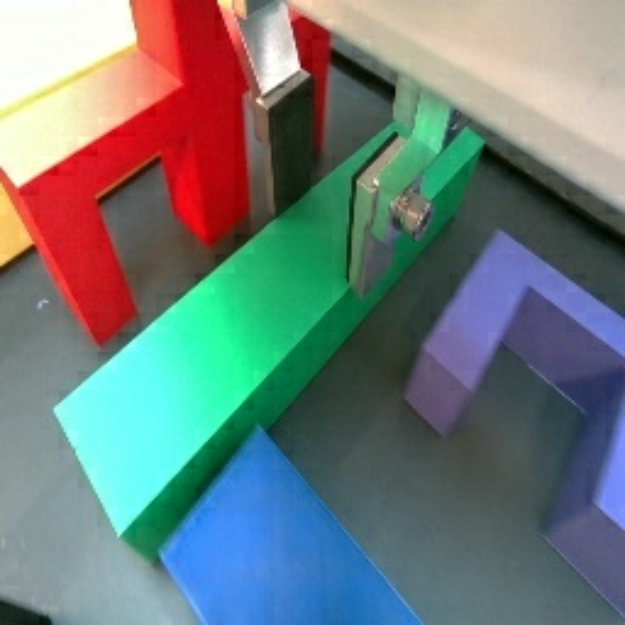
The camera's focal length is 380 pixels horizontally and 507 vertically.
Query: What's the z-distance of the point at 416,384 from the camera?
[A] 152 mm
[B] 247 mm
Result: A
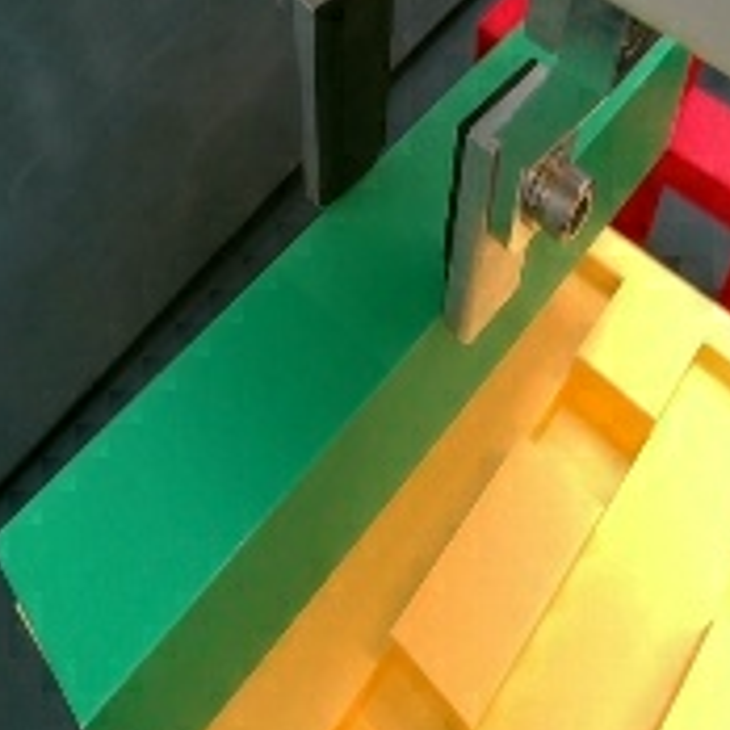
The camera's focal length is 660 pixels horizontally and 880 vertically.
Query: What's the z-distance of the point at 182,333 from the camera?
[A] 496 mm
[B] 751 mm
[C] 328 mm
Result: C
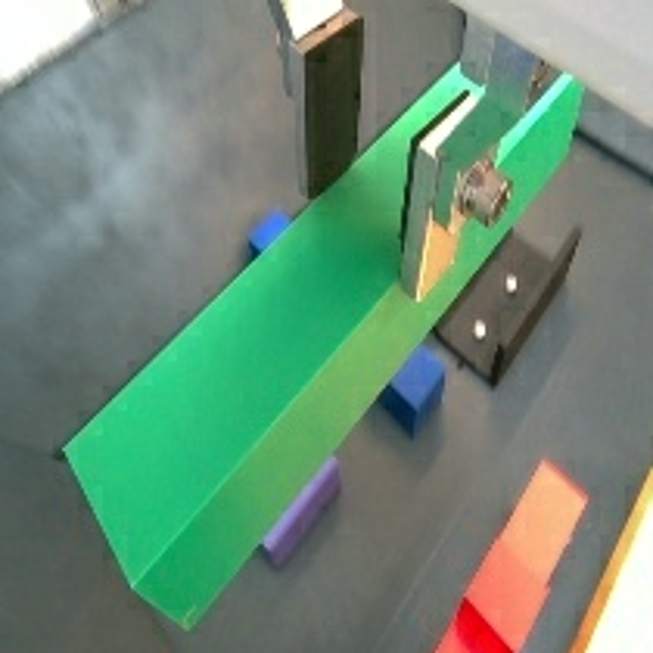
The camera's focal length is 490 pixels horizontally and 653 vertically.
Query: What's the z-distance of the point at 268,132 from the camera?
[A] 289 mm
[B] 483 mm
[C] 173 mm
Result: B
